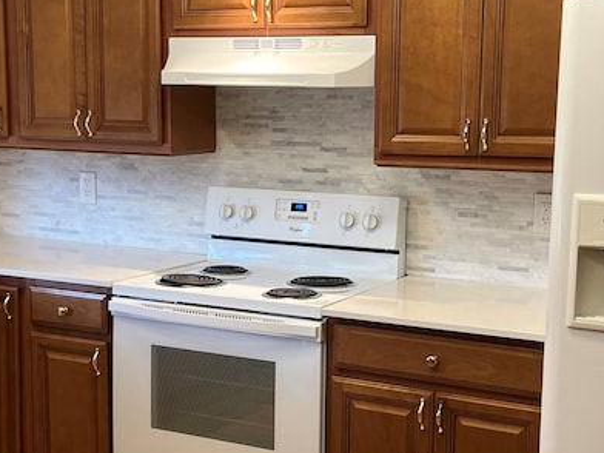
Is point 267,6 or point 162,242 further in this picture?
point 162,242

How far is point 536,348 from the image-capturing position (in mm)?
2744

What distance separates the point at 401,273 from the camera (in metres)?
3.48

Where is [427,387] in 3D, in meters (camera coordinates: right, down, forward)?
(0.34, 0.43, 2.89)

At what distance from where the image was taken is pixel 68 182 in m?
4.12

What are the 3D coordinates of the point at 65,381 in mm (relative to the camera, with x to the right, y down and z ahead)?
(-760, 498, 3475)

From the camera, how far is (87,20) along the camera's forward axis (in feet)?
11.9

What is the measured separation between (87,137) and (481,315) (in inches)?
60.2

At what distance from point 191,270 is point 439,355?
1.01 m

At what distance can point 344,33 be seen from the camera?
3213 millimetres

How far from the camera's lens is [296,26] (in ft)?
10.7

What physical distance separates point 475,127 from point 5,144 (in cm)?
174

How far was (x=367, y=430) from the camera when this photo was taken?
2.99m

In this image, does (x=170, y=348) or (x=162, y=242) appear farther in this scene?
(x=162, y=242)

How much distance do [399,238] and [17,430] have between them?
143 cm

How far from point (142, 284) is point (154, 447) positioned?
19.7 inches

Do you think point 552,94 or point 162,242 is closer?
point 552,94

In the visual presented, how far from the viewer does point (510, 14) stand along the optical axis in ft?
9.81

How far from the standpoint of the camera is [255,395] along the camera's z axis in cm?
312

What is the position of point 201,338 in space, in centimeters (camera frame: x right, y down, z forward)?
(-30, 33, 317)

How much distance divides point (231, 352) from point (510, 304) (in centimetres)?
81
